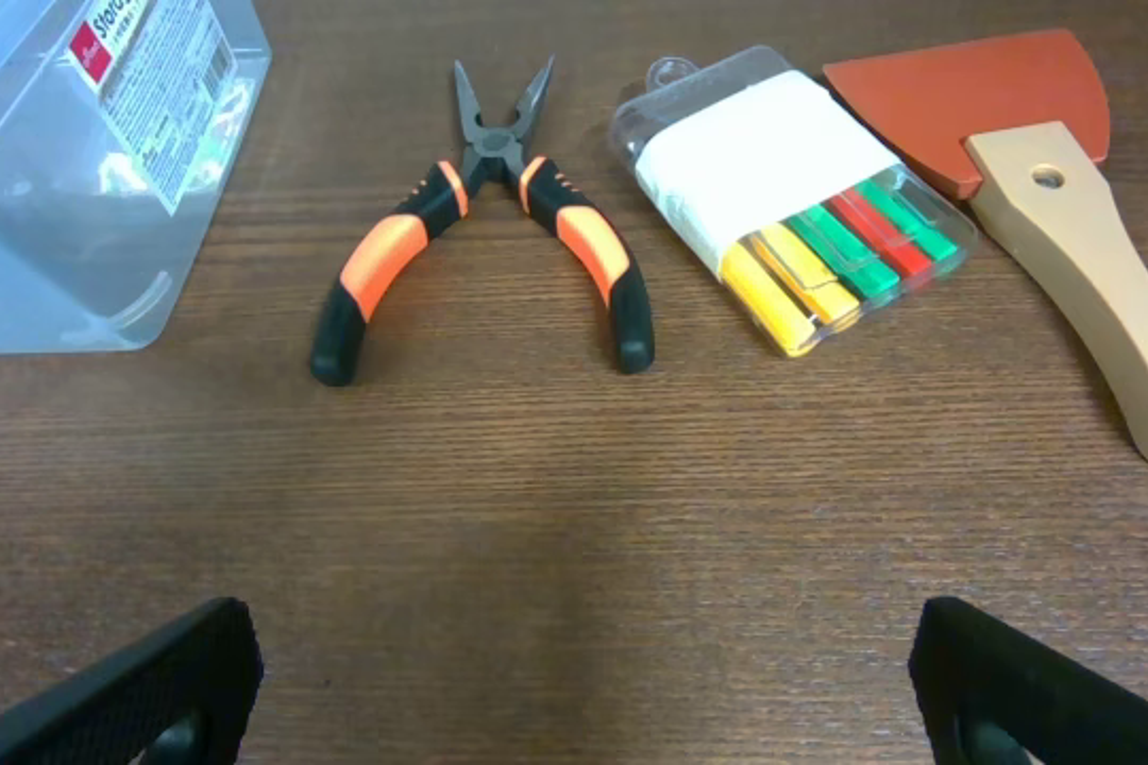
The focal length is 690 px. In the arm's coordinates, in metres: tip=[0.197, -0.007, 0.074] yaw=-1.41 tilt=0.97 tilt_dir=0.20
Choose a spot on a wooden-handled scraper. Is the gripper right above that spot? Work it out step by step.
Wooden-handled scraper: at (1061, 213)
Where the gripper would land: (595, 705)
Offset right in the picture ≈ 0.153 m
Offset up in the picture ≈ 0.143 m
Picture right, in the arm's axes = (cos(yaw), sin(yaw)) = (cos(-1.41), sin(-1.41)) = (0.160, -0.987)
Picture up, in the arm's axes = (-sin(yaw), cos(yaw)) = (0.987, 0.160)
Move = offset right · picture right + offset up · picture up = 0.153 · (0.160, -0.987) + 0.143 · (0.987, 0.160) = (0.166, -0.128) m
Goal = tip + move = (0.197, -0.007) + (0.166, -0.128) = (0.363, -0.135) m
Length of the move = √(0.166² + (-0.128)²) = 0.210 m
Lined up (within 0.02 m)? 0.210 ≥ 0.02, so no
